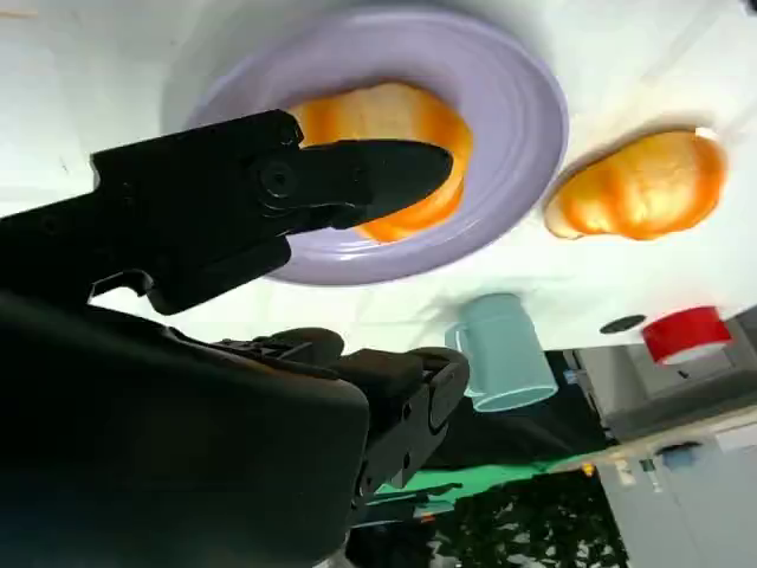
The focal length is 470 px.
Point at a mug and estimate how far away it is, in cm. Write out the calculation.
Pixel: (495, 334)
Opposite edges: (475, 300), (518, 406)
Span in the image = sqrt((518 - 475)^2 + (406 - 300)^2) = 114 px
Physical span: about 11.3 cm
Depth = focal length * physical span / span in the image = 470 * 11.3 / 114 = 46.6 cm
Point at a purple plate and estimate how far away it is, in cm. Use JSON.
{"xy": [447, 53], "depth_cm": 19.1}
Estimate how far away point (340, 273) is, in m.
0.31
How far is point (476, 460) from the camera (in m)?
0.90
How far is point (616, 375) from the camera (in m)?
1.93
